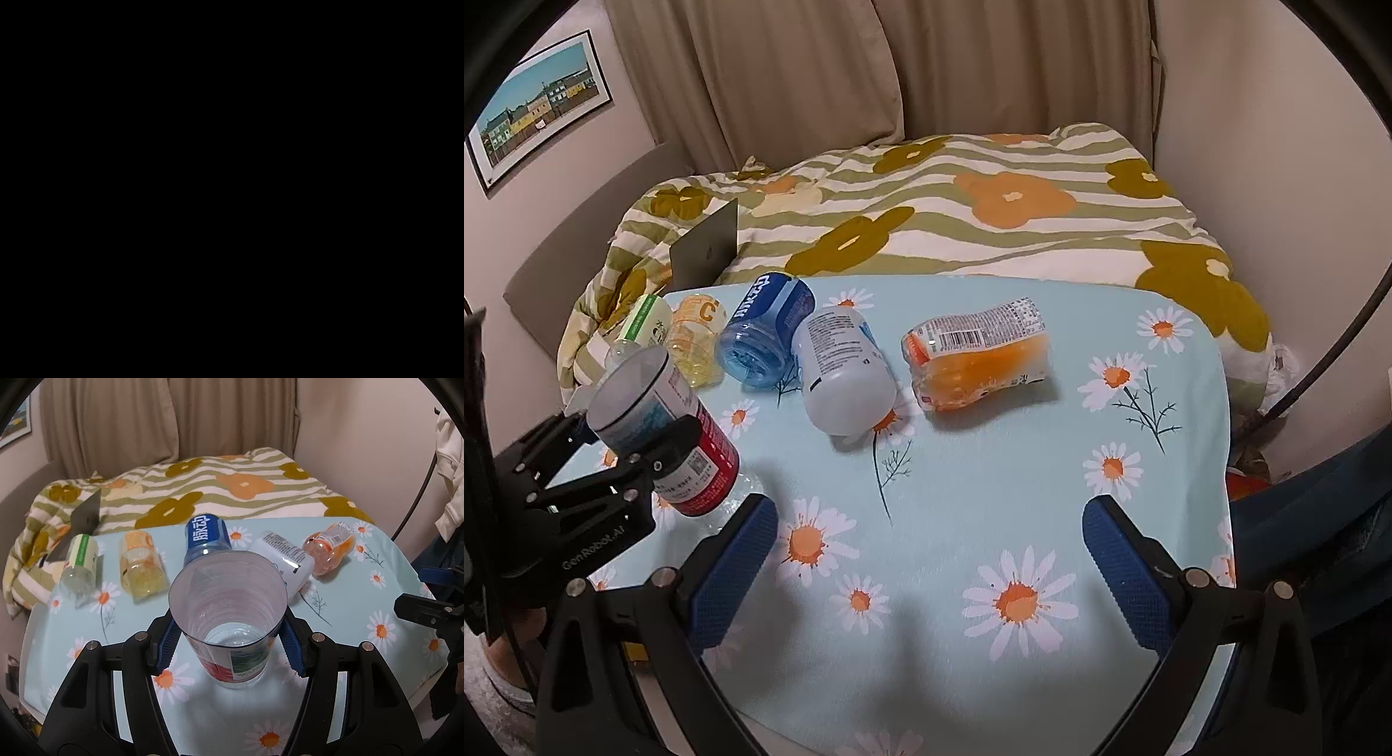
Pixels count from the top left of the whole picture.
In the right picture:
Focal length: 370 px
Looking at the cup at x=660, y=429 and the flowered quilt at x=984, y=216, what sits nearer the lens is the cup.
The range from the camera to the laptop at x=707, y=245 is 0.749 meters.
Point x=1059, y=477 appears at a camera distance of 0.207 meters.
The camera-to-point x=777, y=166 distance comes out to 1.429 meters.
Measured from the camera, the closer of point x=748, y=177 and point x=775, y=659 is point x=775, y=659.
